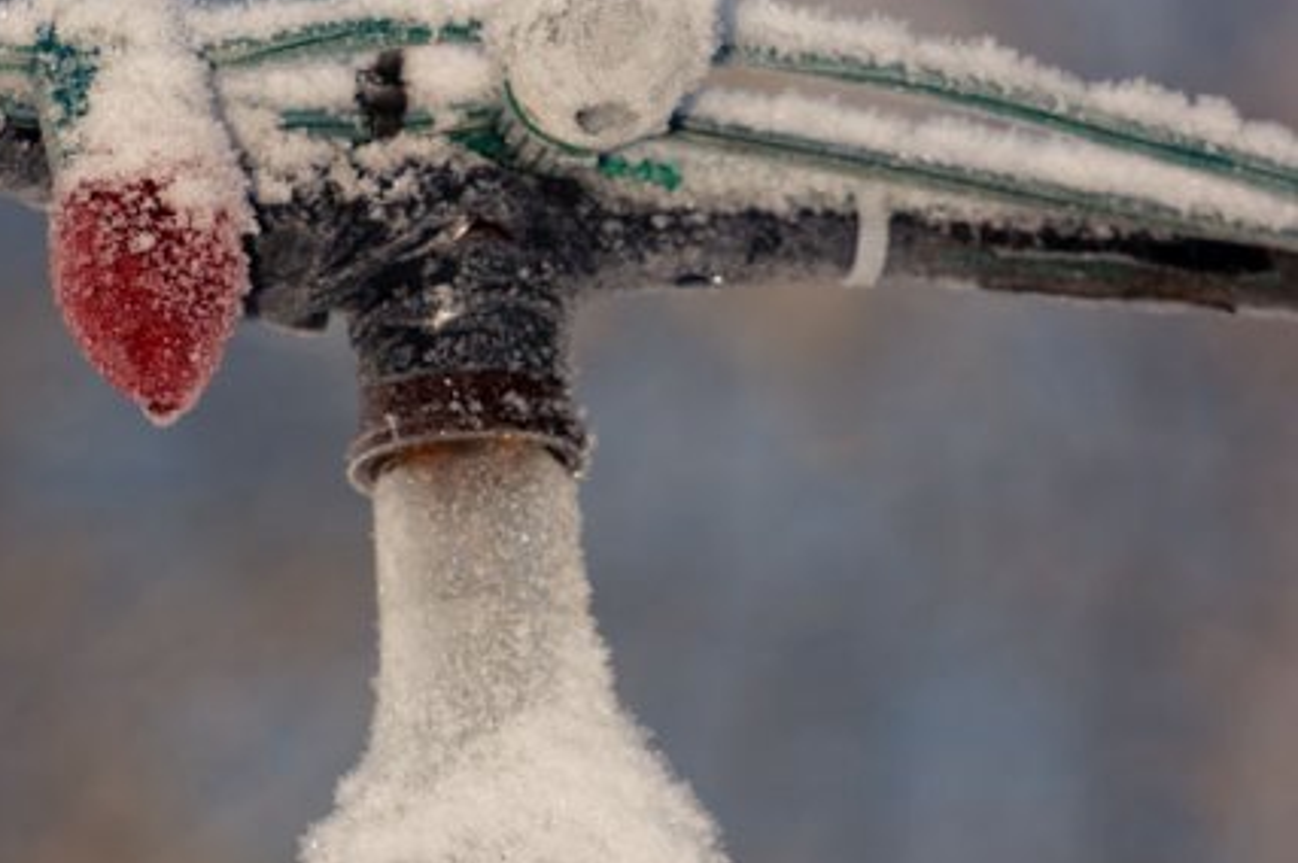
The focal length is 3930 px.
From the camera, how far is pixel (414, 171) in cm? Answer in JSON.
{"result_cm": 51.8}
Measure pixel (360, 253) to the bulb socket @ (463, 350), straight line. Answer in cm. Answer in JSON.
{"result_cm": 1.9}
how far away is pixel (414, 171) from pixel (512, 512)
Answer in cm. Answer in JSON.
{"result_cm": 4.7}
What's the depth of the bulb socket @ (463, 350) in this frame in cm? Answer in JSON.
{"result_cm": 51.8}
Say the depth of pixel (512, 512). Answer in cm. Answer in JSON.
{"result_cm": 52.3}
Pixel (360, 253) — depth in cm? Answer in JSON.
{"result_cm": 52.1}
